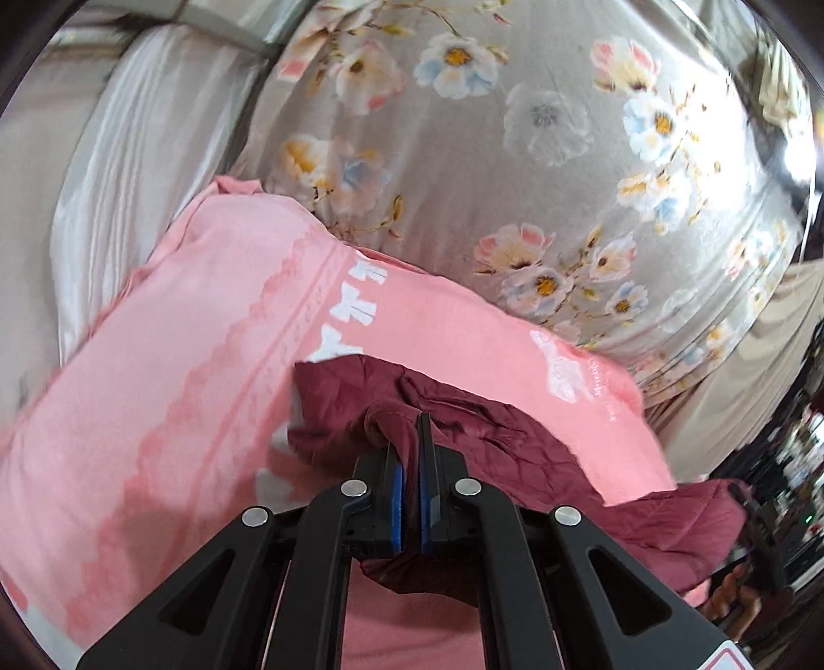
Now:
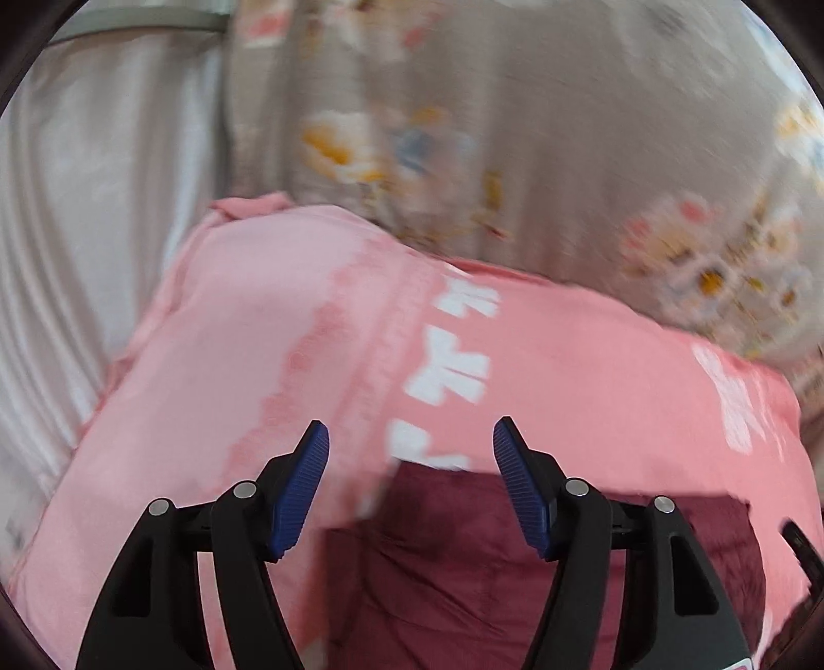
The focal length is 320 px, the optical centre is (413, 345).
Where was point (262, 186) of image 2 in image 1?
[249, 173]
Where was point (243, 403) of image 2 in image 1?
[237, 303]
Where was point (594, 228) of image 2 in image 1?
[457, 239]
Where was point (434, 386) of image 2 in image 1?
[343, 312]
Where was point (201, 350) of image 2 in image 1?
[210, 270]
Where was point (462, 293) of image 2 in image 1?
[365, 268]
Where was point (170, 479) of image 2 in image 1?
[188, 339]
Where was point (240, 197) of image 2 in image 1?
[232, 177]
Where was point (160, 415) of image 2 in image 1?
[180, 304]
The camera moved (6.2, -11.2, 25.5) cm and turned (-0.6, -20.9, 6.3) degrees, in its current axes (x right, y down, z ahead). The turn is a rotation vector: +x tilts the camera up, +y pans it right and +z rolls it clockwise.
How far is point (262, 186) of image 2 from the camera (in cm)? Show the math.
In image 1: (249, 173)
Lens distortion: too large to triangulate
Depth: about 46.5 cm
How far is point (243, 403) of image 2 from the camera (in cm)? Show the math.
In image 1: (237, 303)
Lens distortion: too large to triangulate
Depth: about 29.1 cm
